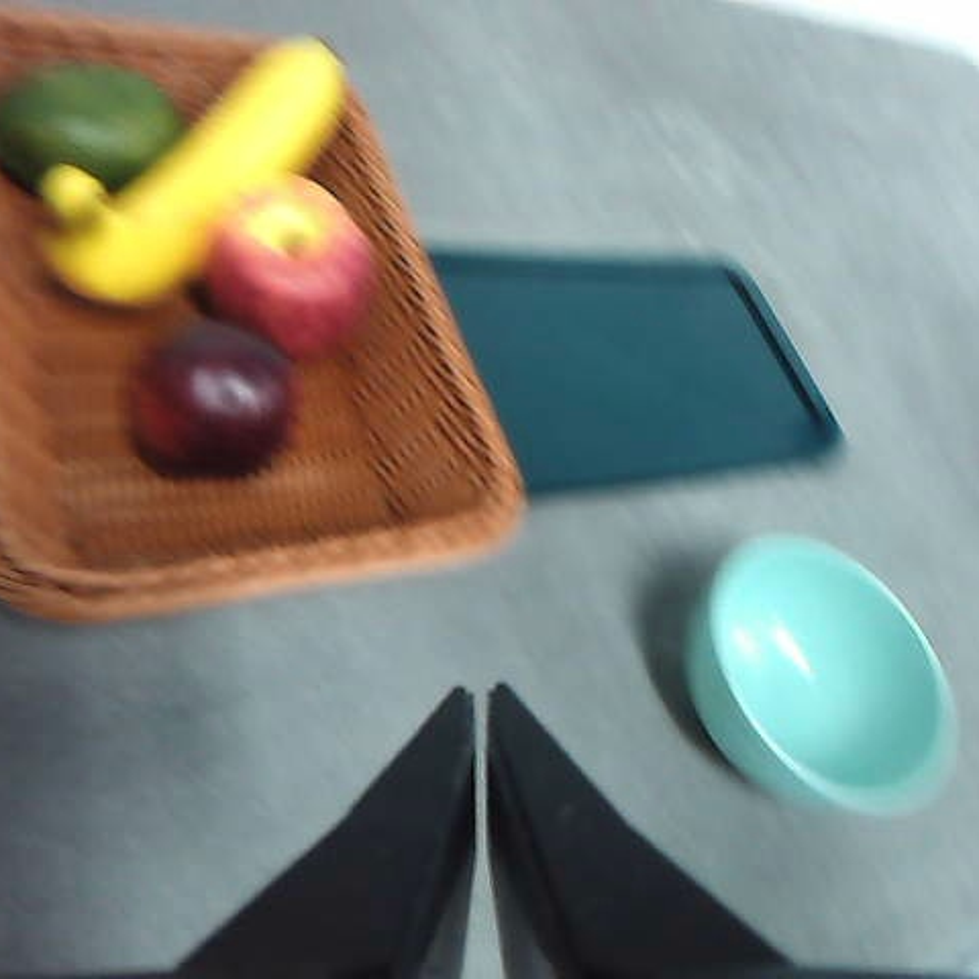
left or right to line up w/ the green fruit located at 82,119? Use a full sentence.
The side of the gripper that the green fruit located at 82,119 is on is the left.

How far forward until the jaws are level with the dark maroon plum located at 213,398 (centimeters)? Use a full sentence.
The along-axis distance from the fingertips to the dark maroon plum located at 213,398 works out to 21.8 cm.

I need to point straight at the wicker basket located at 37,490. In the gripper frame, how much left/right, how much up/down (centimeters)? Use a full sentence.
In the gripper's frame, pointing the fingers straight at the wicker basket located at 37,490 calls for a shift of 15.9 cm to the left and 4.5 cm down.

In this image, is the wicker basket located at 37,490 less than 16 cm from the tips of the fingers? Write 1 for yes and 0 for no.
0

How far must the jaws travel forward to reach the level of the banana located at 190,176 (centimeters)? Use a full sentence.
Along the tool axis, the banana located at 190,176 sits beyond the tool tip by 31.5 cm.

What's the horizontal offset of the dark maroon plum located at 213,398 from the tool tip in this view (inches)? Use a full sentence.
Measured sideways from the fingers, the position of the dark maroon plum located at 213,398 is 3.9 in to the left.

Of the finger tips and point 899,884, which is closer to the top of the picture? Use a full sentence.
The finger tips are nearer the top of the picture than point 899,884.

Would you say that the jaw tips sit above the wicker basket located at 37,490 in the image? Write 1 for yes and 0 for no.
0.

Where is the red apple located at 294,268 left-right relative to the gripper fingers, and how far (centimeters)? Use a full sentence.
The lateral move that lines the hand up with the red apple located at 294,268 is 7.6 cm to the left.

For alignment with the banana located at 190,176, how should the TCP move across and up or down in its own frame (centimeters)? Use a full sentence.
The sideways and vertical offset from the gripper's axis to the banana located at 190,176 is 12.6 cm to the left and 5.8 cm up.

